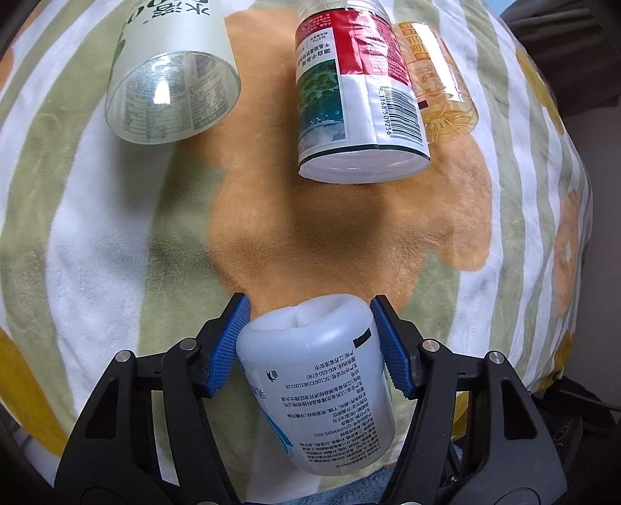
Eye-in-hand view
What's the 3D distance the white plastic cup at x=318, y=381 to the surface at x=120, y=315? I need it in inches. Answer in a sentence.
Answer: My estimate is 4.1 inches.
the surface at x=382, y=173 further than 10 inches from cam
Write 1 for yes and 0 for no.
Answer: 0
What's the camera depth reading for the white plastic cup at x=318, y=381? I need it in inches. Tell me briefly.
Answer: Looks like 2.7 inches.
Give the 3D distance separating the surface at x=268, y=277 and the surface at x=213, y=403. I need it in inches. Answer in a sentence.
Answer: I get 3.3 inches.
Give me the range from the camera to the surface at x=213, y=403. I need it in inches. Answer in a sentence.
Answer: It's about 4.1 inches away.
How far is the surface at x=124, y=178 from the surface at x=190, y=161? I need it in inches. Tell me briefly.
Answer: 1.6 inches or so.
